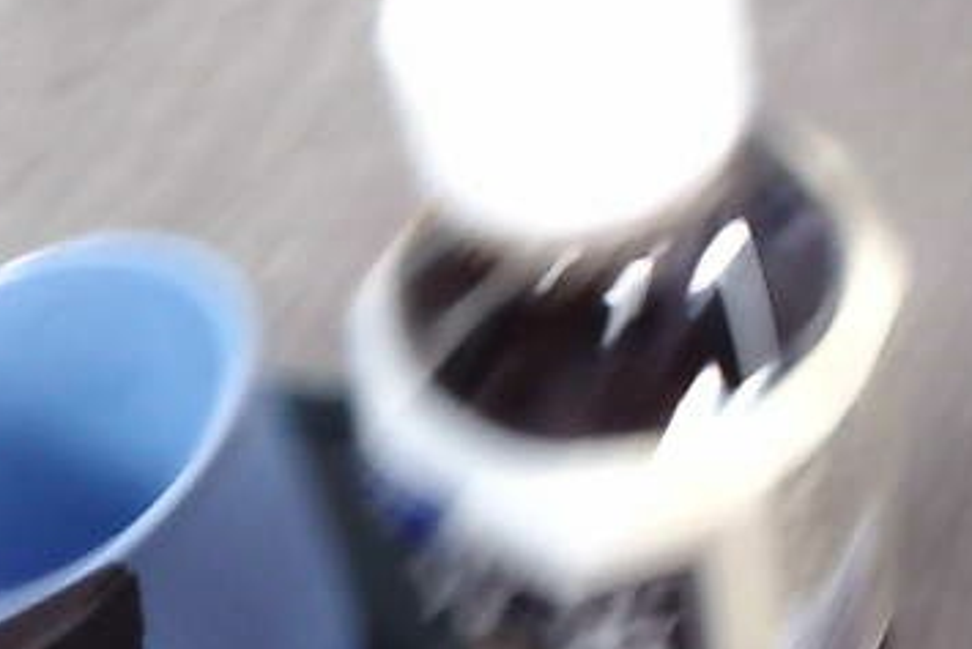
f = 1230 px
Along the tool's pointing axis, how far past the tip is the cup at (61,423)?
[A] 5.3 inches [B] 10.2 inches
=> A
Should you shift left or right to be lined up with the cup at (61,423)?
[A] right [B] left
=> B
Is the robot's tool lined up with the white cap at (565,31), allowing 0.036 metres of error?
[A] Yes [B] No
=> B
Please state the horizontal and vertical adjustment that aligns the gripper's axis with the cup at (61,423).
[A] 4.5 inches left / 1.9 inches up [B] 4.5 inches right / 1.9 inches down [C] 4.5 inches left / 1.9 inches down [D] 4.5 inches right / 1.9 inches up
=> C
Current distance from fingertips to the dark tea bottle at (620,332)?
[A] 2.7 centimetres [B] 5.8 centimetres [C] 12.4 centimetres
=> A
